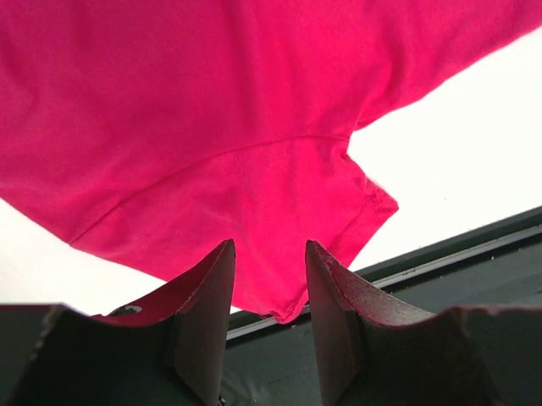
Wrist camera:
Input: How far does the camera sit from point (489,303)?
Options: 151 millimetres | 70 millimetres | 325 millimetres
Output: 325 millimetres
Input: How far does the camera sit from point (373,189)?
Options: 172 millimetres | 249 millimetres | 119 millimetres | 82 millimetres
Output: 249 millimetres
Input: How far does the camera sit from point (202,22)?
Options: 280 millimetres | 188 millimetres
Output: 188 millimetres
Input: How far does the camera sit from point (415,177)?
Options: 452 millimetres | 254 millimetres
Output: 254 millimetres
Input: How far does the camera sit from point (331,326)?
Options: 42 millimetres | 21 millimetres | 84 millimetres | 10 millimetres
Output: 84 millimetres
